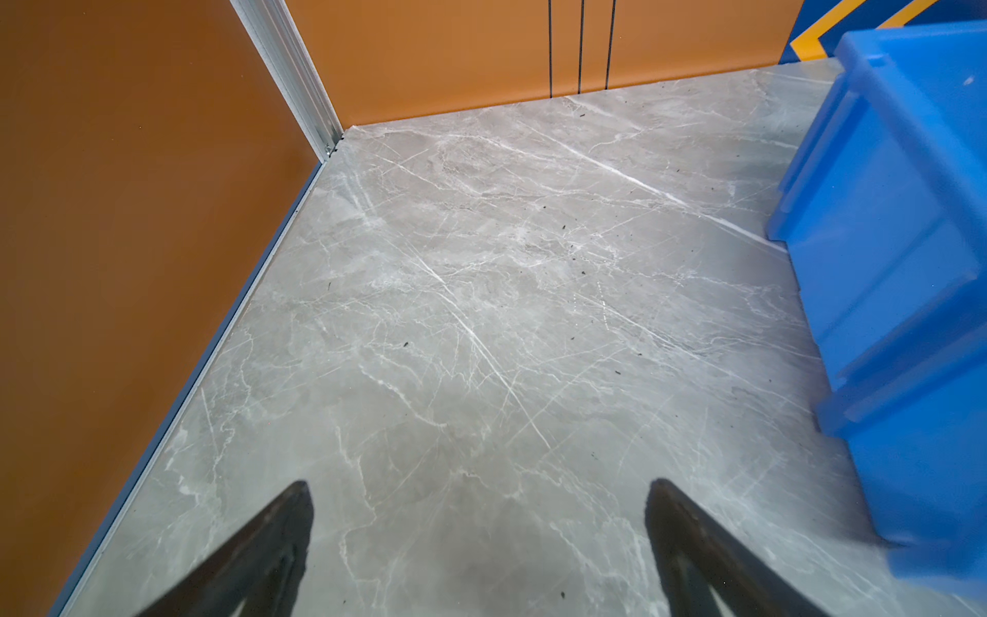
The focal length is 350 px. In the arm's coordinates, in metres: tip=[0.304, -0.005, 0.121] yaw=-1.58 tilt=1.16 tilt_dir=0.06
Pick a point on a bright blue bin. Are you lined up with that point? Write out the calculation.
Bright blue bin: at (879, 219)
Spot straight below the gripper: (514, 552)
Error right in the picture ~ 0.190 m
Error up in the picture ~ 0.111 m
Picture right, in the arm's axes = (cos(yaw), sin(yaw)) = (cos(-1.58), sin(-1.58)) = (-0.009, -1.000)
Picture up, in the arm's axes = (-sin(yaw), cos(yaw)) = (1.000, -0.009)
Move = error right * picture right + error up * picture up = 0.190 * (-0.009, -1.000) + 0.111 * (1.000, -0.009) = (0.109, -0.191) m
Target = tip + move = (0.304, -0.005) + (0.109, -0.191) = (0.413, -0.196) m
Length of the move = sqrt(0.109**2 + (-0.191)**2) = 0.220 m
Lined up (within 0.02 m)? 0.220 >= 0.02, so no
